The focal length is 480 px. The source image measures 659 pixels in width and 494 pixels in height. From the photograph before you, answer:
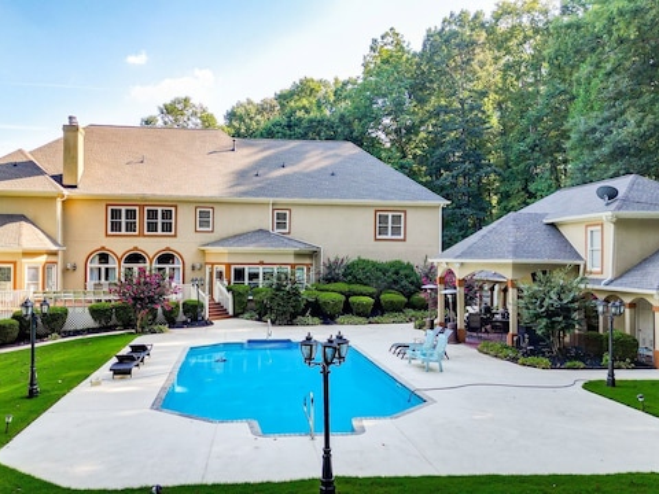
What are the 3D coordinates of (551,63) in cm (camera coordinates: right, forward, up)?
(1605, 3502, 1330)

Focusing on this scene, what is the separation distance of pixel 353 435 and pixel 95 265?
21359 millimetres

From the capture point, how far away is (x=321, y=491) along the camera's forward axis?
18.7 ft

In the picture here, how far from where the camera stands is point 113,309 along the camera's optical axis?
20.2m

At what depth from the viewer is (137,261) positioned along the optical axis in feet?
84.2

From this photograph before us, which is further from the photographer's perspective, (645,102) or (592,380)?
(645,102)

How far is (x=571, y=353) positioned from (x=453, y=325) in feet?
14.6

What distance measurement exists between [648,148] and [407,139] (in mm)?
17829

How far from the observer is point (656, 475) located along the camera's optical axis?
21.8ft

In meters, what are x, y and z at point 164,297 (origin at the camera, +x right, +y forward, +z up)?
(-6.89, 19.69, -2.08)

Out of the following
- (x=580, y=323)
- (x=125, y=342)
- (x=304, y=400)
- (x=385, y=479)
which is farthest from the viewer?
(x=125, y=342)

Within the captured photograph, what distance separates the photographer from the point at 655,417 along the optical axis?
940 cm

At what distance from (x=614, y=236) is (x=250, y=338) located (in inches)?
508

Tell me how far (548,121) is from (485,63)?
324 inches

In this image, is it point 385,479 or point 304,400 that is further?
point 304,400

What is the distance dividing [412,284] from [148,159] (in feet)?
54.2

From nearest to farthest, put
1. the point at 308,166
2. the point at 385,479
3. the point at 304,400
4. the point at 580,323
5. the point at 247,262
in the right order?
the point at 385,479
the point at 304,400
the point at 580,323
the point at 247,262
the point at 308,166

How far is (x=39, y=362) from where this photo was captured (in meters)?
14.3

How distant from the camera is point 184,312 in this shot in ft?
69.8

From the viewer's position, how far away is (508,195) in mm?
38759

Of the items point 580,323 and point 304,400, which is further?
point 580,323

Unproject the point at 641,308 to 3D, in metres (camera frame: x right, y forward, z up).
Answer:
(10.33, 16.06, -2.02)

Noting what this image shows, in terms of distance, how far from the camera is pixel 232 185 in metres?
26.7
